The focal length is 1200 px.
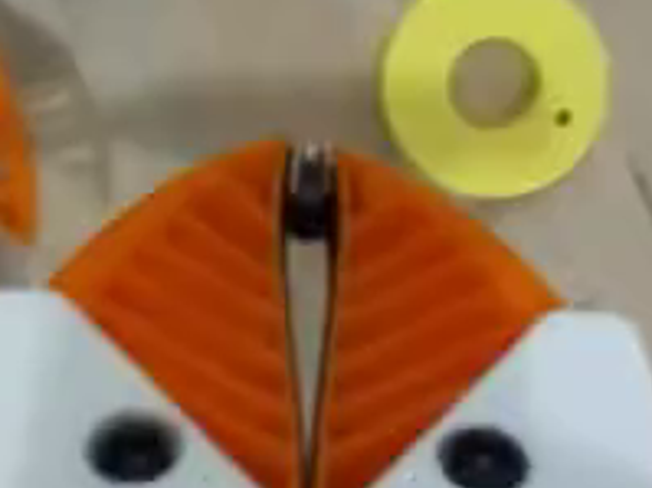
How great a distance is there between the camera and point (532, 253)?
492 mm

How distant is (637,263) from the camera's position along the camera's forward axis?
49.7 cm

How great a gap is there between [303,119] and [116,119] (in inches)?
2.89

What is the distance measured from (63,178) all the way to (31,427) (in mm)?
329

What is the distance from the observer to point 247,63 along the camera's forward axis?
46.7cm

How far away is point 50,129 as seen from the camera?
18.15 inches

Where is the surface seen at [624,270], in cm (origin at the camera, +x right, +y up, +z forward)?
(12.1, -1.0, 49.7)

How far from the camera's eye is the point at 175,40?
0.463 meters

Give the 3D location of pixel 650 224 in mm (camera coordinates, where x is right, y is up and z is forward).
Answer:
(131, 9, 496)

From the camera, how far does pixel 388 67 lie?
18.08 inches

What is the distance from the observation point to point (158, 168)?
1.538 feet

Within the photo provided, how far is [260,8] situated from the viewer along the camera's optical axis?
465 mm

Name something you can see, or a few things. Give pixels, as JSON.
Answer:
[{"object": "yellow ring", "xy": [489, 83]}]
